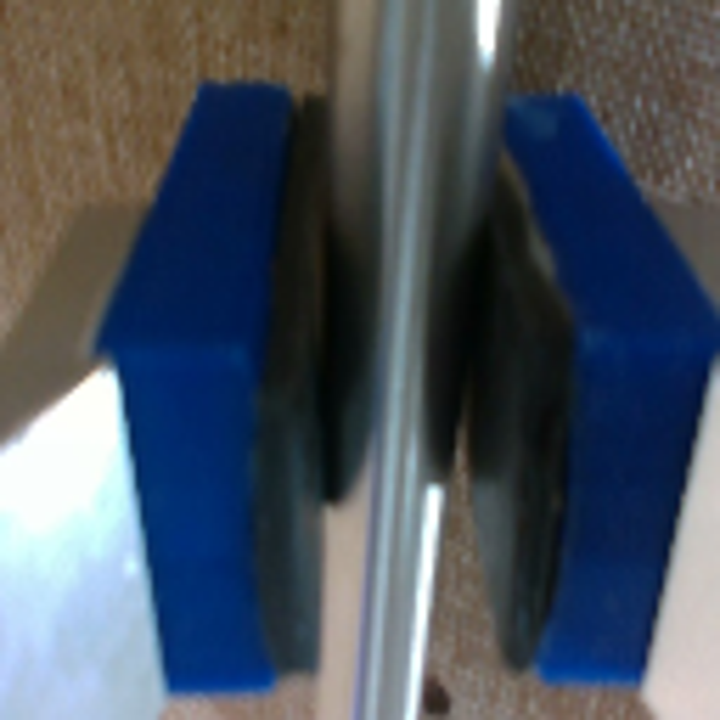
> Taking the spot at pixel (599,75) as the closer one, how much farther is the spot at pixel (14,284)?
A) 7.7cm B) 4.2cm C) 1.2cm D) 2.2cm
A
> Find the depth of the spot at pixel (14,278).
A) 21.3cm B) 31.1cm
B
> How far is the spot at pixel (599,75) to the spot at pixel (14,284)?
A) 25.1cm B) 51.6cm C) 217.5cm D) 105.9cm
A
